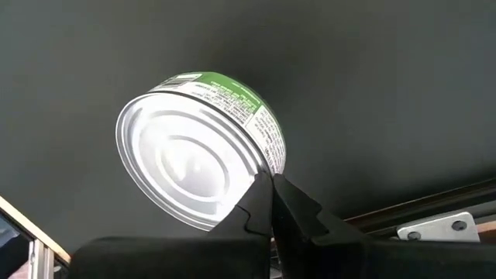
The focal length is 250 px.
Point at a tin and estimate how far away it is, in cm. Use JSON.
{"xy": [198, 134], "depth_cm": 11.0}
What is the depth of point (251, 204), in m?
0.075
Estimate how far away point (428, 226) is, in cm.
19.0
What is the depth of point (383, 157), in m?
0.193
